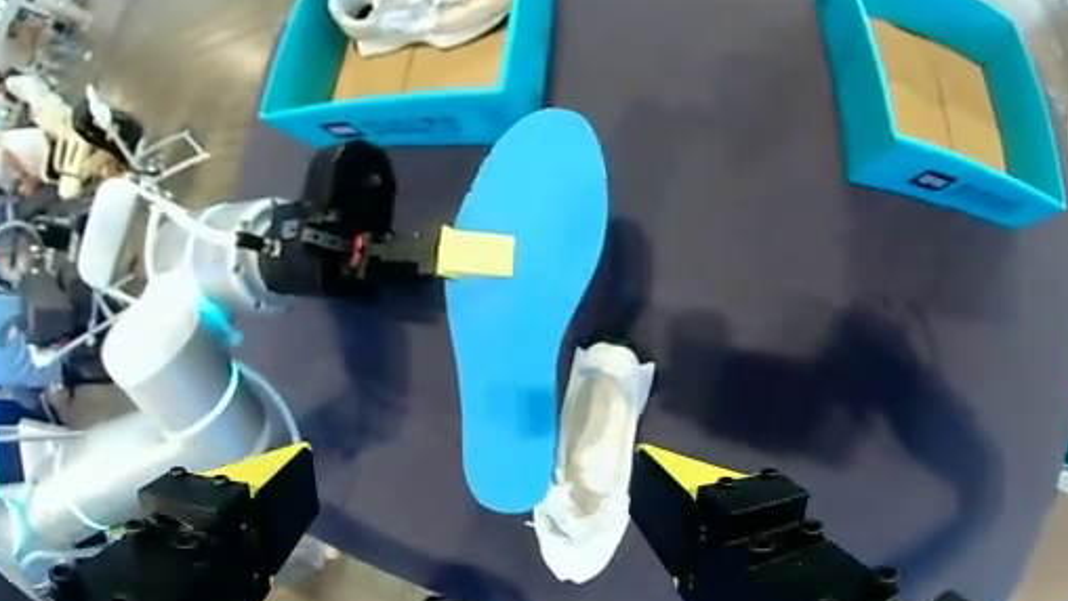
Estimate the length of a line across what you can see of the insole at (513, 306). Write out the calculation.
Physical size ≈ 7.1 cm
Edges: (447, 292), (568, 319)
Size in the image = √((568 - 447)² + (319 - 292)²) = 124 px
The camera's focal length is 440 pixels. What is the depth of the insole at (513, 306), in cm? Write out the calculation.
Depth = focal length · physical size / size in the image = 440 · 7.1 / 124 = 25.2 cm
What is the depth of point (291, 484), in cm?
9.1
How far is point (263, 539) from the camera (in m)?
0.075
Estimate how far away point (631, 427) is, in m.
0.392
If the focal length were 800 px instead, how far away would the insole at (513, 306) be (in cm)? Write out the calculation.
Depth = focal length · physical size / size in the image = 800 · 7.1 / 124 = 45.8 cm
